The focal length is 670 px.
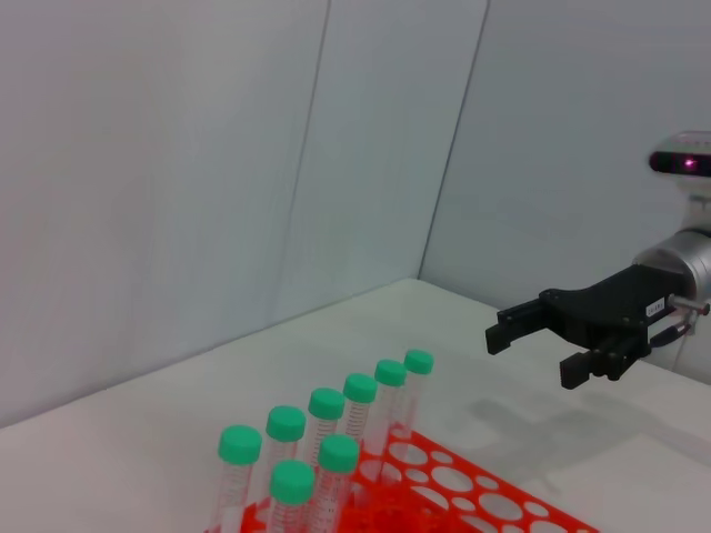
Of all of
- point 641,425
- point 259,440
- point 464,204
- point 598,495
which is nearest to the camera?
point 259,440

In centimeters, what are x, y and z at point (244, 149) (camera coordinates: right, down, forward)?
(-9.2, -10.7, 60.4)

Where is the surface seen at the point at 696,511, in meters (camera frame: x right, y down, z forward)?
(0.291, 0.203, 0.572)

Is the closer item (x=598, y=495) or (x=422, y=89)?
(x=598, y=495)

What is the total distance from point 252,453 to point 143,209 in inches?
10.72

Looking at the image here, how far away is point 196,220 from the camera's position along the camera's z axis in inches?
22.95

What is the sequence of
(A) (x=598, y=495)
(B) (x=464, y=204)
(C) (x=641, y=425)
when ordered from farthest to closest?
(B) (x=464, y=204), (C) (x=641, y=425), (A) (x=598, y=495)

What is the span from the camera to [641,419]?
28.69 inches

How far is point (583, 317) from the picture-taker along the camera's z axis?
1.581 feet

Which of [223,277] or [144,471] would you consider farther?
[223,277]

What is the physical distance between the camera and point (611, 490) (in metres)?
0.573

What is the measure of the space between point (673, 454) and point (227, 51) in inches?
22.01

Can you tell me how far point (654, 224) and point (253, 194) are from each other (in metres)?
0.535

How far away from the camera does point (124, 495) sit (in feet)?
1.456

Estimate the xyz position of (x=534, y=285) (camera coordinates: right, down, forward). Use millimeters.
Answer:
(266, 24, 966)

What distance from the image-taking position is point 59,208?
1.523 ft

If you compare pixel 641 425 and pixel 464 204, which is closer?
pixel 641 425

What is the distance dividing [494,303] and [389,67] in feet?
1.321

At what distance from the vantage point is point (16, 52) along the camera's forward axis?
40.2cm

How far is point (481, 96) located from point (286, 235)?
41.8cm

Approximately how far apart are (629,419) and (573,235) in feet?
0.948

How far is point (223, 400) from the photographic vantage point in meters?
0.579

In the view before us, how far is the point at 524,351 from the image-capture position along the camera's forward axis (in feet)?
2.769
